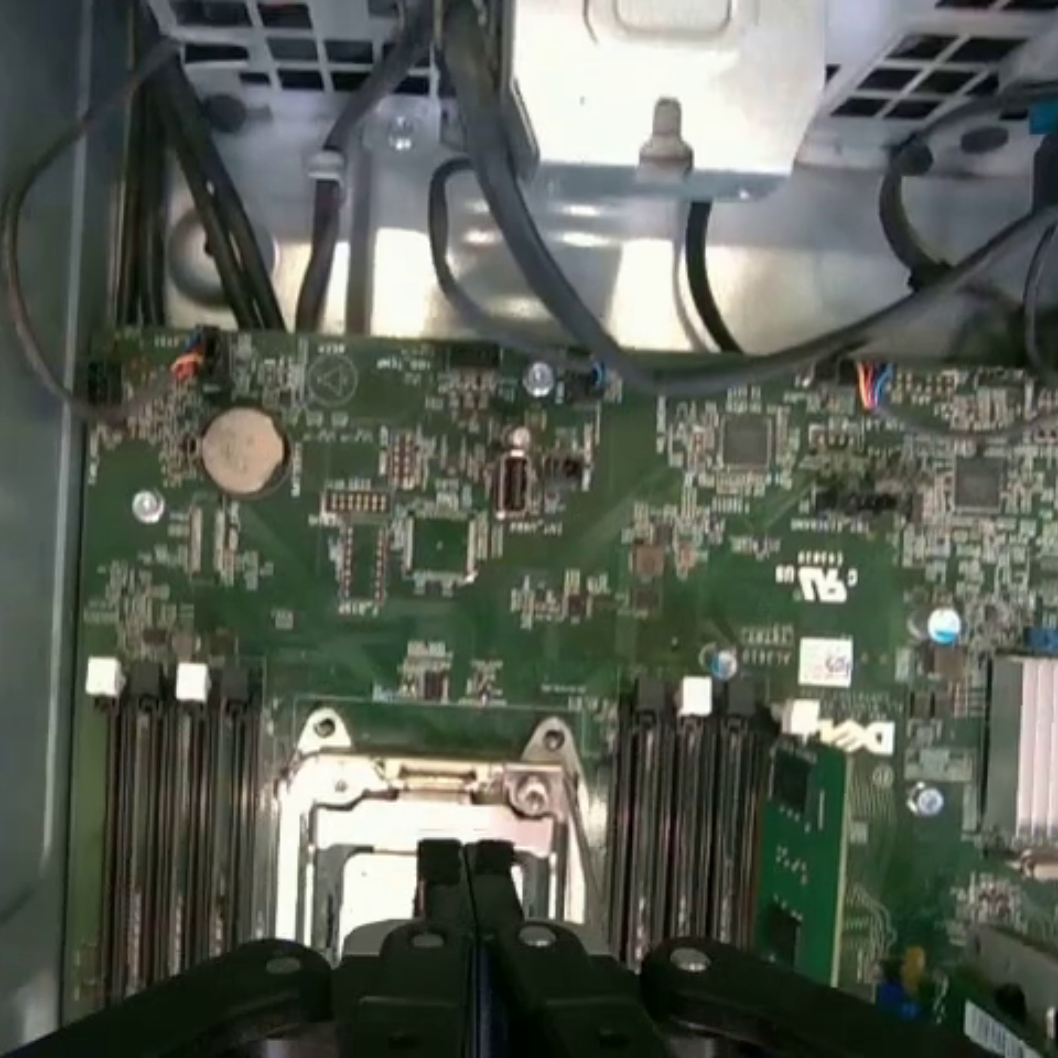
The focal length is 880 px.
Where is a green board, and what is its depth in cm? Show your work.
Location: (772, 527)
Opposite edges: (80, 606), (983, 702)
Size in the image = √((983 - 80)² + (702 - 606)²) = 908 px
True size ≈ 22.4 cm
Depth = focal length × true size / size in the image = 880 × 22.4 / 908 = 21.7 cm
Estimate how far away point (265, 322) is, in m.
0.226
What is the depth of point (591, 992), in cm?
9.6
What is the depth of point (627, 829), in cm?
21.3
